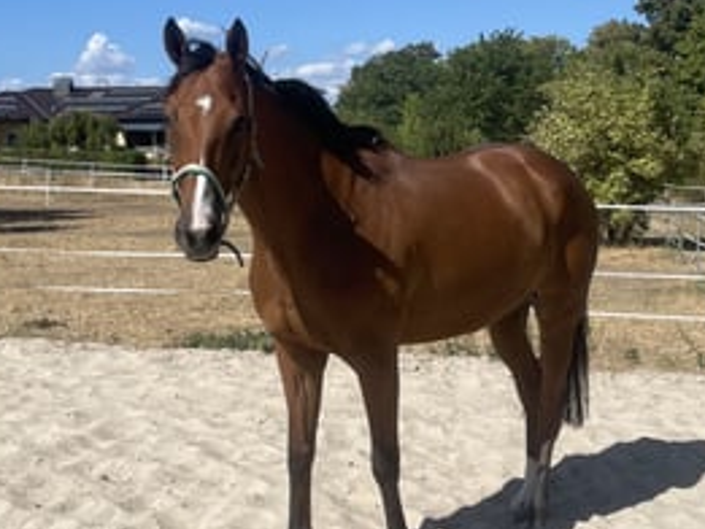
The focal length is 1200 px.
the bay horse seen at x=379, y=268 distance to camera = 422.1cm
